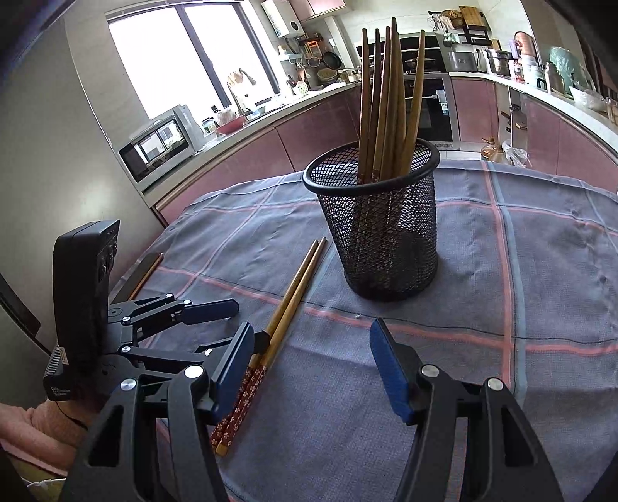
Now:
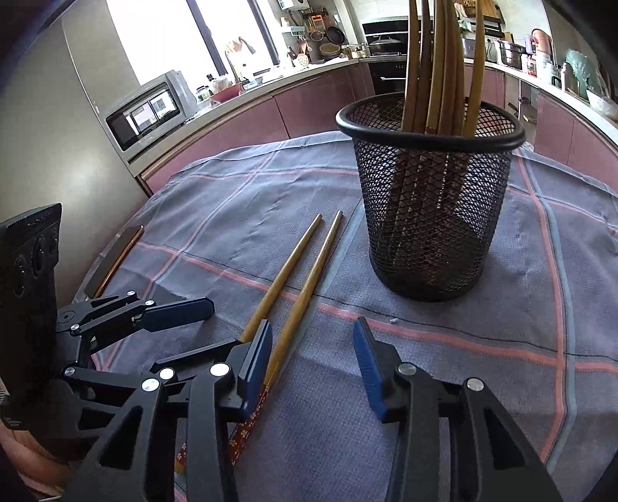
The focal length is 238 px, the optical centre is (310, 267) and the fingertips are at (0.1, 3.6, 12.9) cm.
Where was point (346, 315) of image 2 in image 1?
[324, 314]
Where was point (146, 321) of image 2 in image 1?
[184, 316]
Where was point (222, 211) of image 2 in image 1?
[232, 240]
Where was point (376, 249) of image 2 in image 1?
[344, 264]
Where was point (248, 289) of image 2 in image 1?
[253, 300]
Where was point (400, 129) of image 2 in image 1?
[356, 173]
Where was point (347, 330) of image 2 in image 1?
[324, 325]
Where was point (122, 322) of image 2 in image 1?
[162, 317]
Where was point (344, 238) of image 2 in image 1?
[326, 258]
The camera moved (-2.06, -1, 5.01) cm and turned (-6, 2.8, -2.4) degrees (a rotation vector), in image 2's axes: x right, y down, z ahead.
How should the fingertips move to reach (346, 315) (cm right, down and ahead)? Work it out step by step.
Match in image 1: (324, 314)
Lens distortion: small
With the camera's turn undone = (324, 314) rotated by (6, -2.8, 2.4) degrees = (311, 289)
Disparity in x = 311 - 346 = -35 px
Pixels from centre = 311 - 310 = 1 px
Depth = (focal length * move right - pixels from centre * move ahead) / disparity = (238 * (-2.06) - 1 * 5.01) / (-35) = (-490.28 - 5.01) / (-35) = -495.29 / (-35) = 14.2 cm
Right of the camera = (x - centre x) * depth / focal length = (346 - 310) * 14.2 / 238 = 2.1 cm
Down from the camera = (y - centre y) * depth / focal length = (315 - 267) * 14.2 / 238 = 2.9 cm
Offset = (right, down, depth) - fingertips = (2.1, 2.9, 14.2) - (0.1, 3.6, 12.9) = (2.0, -0.7, 1.3) cm
Between the fingers? maybe
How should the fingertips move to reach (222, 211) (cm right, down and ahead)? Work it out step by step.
Match in image 1: (232, 240)
Lens distortion: small
With the camera's turn undone = (232, 240) rotated by (6, -2.8, 2.4) degrees = (219, 210)
Disparity in x = 219 - 222 = -3 px, too small to triangulate
Depth by eye ~ 25.4 cm
Right of the camera ~ -10.1 cm
Down from the camera ~ -6.5 cm
Offset = (right, down, depth) - fingertips = (-10.1, -6.5, 25.4) - (0.1, 3.6, 12.9) = (-10.2, -10.1, 12.5) cm
Between the fingers? no
